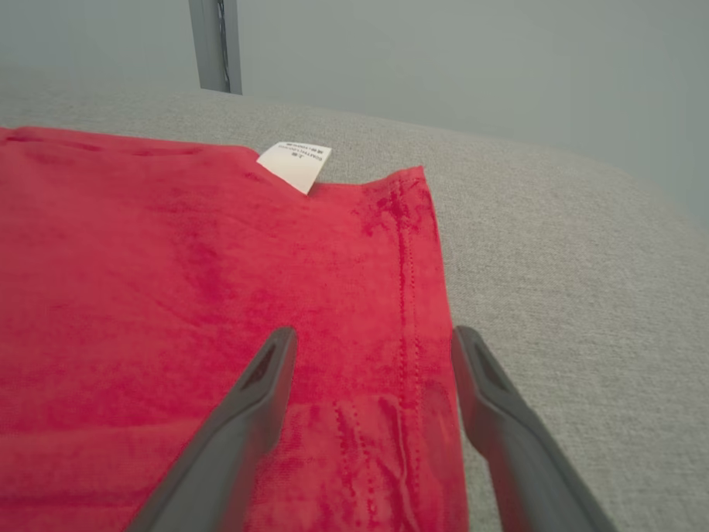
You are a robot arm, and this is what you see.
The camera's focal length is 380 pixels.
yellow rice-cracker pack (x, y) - Not visible.
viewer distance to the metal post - 576 millimetres.
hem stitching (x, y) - <411, 303>
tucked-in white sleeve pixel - No tucked-in white sleeve in this image.
